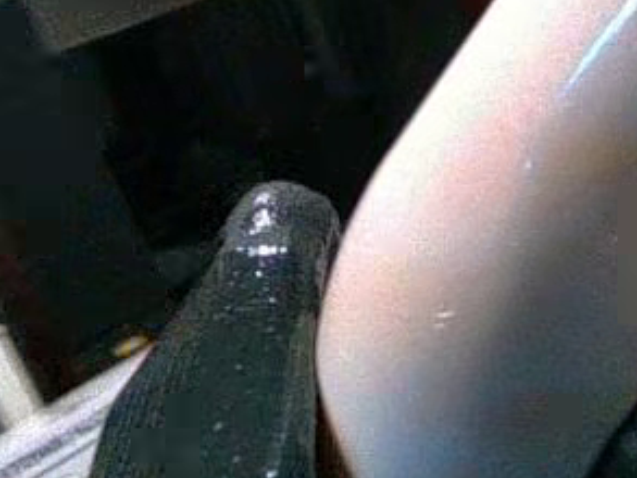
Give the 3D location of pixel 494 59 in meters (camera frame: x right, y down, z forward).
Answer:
(0.012, -0.012, 0.059)

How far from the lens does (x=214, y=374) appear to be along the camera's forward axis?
0.190 feet

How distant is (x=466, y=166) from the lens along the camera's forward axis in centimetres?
5.9

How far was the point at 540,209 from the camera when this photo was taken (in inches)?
2.26

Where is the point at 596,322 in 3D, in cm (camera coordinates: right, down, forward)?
(1.8, 0.5, 5.8)

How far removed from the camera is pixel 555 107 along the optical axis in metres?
0.056

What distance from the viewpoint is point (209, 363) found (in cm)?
5.9

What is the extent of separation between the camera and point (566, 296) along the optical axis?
5.8cm

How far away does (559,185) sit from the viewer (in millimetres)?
57

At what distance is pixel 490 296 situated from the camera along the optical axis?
5.9 centimetres

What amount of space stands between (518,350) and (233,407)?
0.062ft

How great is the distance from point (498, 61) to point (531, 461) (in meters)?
0.027

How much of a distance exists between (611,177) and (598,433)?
0.058 ft

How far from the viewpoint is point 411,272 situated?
61mm

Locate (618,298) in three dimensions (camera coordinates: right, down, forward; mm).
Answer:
(20, 4, 58)
